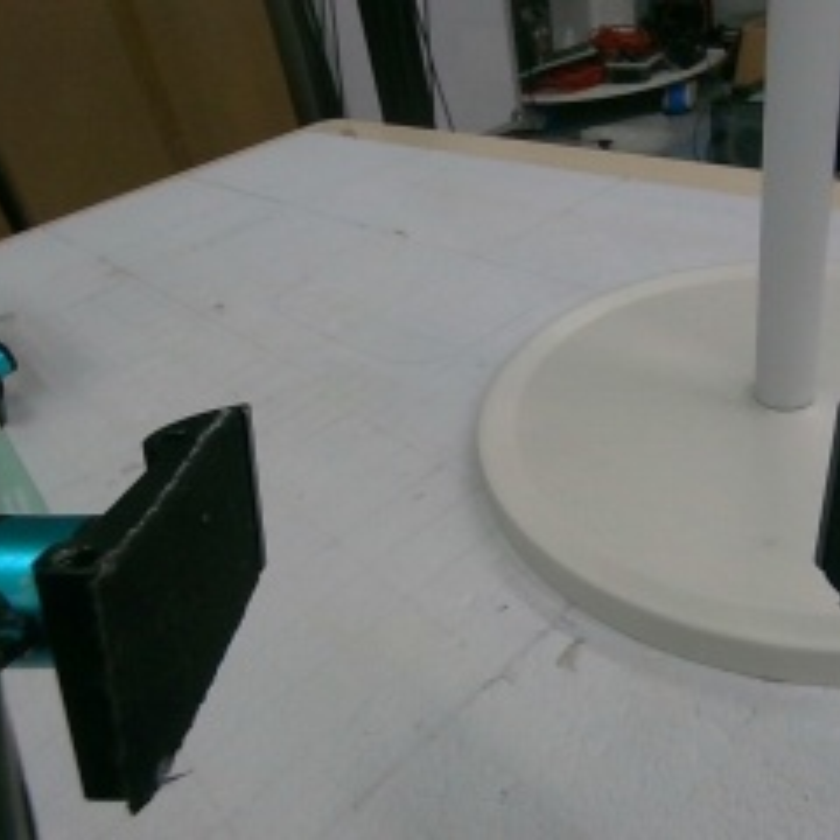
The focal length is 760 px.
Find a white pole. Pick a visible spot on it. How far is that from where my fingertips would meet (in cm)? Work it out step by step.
Where the fingertips would meet: pixel (521, 463), depth ≈ 11.2 cm
White pole: pixel (799, 250), depth ≈ 21.7 cm
Forward = object depth - fingertip depth = 21.7 - 11.2 = 10.5 cm
Right of the fingertips ≈ 8.8 cm
Down from the fingertips ≈ -5.5 cm
Straight-line distance = √(forward² + right² + down²) = √(10.5² + 8.8² + (-5.5)²) = 14.8 cm
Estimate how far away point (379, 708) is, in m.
0.194
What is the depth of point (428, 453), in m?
0.279
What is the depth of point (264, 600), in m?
0.232
